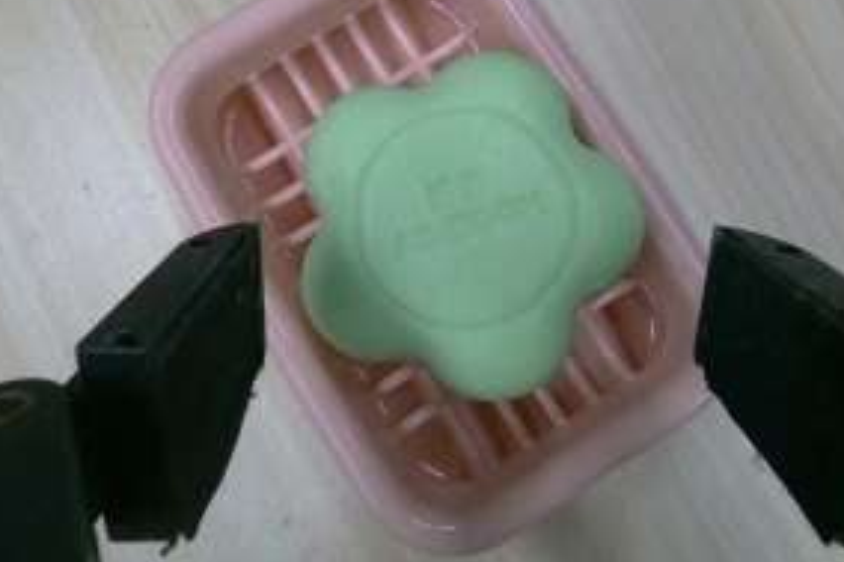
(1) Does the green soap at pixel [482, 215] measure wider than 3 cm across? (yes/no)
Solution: Yes
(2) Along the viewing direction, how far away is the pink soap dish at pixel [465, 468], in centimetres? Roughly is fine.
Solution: 14 cm
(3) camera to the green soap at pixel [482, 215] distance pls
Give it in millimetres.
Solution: 108 mm
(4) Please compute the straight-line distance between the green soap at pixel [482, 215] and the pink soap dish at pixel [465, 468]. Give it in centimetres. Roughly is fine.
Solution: 6 cm
